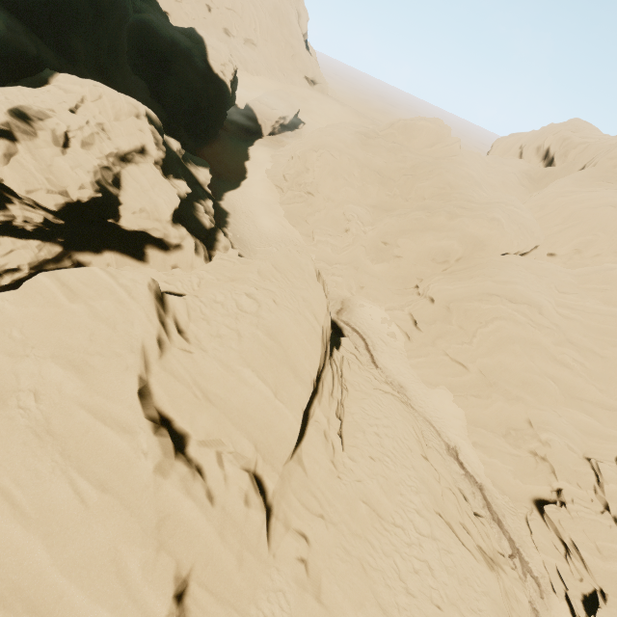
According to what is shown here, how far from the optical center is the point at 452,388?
26188 millimetres

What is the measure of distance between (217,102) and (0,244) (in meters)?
34.6

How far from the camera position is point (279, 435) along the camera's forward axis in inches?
398

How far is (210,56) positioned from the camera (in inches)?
1652

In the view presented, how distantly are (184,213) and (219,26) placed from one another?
225ft

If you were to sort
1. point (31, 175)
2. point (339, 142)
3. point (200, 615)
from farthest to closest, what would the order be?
point (339, 142) → point (31, 175) → point (200, 615)

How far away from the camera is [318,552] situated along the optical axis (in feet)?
33.0

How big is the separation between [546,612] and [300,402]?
20.9 meters

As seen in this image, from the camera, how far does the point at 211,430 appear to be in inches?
356

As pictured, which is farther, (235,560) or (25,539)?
(235,560)

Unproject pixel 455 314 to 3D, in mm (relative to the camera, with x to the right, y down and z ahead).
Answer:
(12443, 530, 26109)

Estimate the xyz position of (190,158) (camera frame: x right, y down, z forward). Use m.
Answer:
(-13.43, -17.05, 35.09)

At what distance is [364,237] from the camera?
1341 inches

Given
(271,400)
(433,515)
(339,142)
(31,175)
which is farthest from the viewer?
(339,142)

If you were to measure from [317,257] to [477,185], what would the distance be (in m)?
18.9

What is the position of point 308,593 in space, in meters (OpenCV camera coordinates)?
(-0.01, 8.24, 8.92)

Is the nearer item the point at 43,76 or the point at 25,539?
the point at 25,539

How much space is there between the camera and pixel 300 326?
12.3 meters

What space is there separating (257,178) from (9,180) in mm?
31825

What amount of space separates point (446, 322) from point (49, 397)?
2690 centimetres

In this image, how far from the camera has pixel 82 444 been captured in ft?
23.6

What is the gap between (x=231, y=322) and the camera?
10.9m
